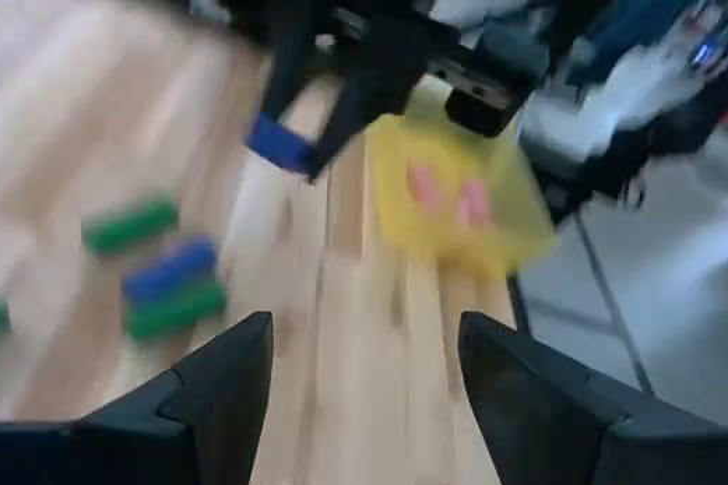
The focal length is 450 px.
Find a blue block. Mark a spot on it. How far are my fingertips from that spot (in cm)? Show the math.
Where the fingertips would meet: pixel (371, 334), depth ≈ 11.0 cm
Blue block: pixel (189, 263), depth ≈ 35.3 cm
Forward = object depth - fingertip depth = 35.3 - 11.0 = 24.3 cm
Right of the fingertips ≈ -12.0 cm
Down from the fingertips ≈ -1.3 cm
Straight-line distance = √(forward² + right² + down²) = √(24.3² + (-12.0)² + (-1.3)²) = 27.1 cm
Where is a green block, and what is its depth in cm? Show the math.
Location: (113, 229)
Edges: (85, 241), (177, 211)
Size in pixels = √((177 - 85)² + (241 - 211)²) = 97 px
True size ≈ 7.3 cm
Depth = focal length × true size / size in pixels = 450 × 7.3 / 97 = 33.9 cm
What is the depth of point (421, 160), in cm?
59.7
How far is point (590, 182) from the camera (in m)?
0.738
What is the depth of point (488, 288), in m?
0.498
